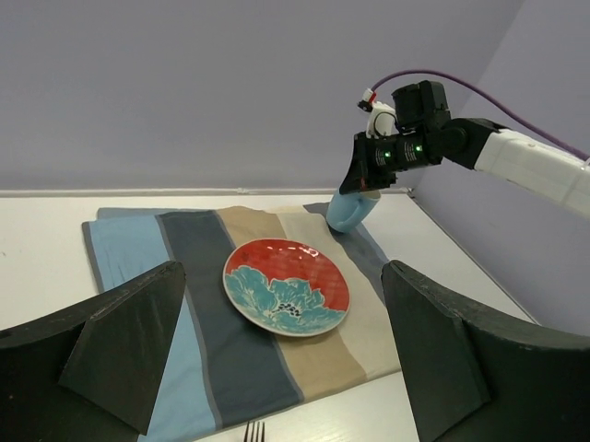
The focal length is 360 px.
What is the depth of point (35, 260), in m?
0.521
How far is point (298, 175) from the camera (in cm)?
87.5
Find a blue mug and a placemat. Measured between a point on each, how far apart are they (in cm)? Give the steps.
Blue mug: at (348, 209), depth ≈ 72.3 cm
Placemat: at (232, 373), depth ≈ 47.0 cm
Difference in the image plane ≈ 29.4 cm
Depth difference = 72.3 − 47.0 = 25.3 cm
Distance = √(difference in the image plane² + depth difference²) = √(29.4² + 25.3²) = 38.8 cm
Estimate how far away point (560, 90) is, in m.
0.737
